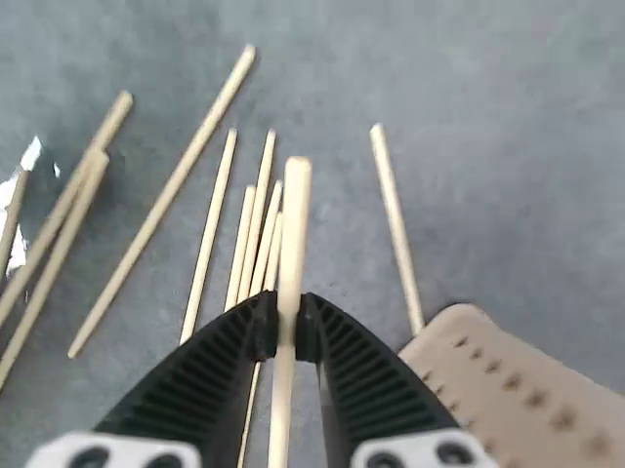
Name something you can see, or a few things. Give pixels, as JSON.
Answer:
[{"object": "basket", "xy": [509, 391]}]

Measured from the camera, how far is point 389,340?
0.283m

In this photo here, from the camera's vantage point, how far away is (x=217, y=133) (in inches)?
10.39

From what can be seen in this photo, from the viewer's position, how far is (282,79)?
0.267 m

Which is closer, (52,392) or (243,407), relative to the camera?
(243,407)

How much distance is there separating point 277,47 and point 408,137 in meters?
0.096

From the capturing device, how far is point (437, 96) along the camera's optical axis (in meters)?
0.276

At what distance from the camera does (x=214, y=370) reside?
0.098 metres

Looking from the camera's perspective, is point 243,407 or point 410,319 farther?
point 410,319

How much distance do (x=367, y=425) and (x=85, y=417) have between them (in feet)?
0.807

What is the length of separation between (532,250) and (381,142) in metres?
0.122

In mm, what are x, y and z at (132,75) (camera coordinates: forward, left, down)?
(257, 101, -90)

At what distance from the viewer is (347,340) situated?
0.355 feet

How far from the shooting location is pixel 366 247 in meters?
0.277

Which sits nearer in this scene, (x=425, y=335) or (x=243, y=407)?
(x=243, y=407)

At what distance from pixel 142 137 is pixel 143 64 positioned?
0.138 ft

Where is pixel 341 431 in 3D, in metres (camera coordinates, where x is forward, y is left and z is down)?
(0.082, -0.006, 0.037)

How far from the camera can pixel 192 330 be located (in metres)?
0.265
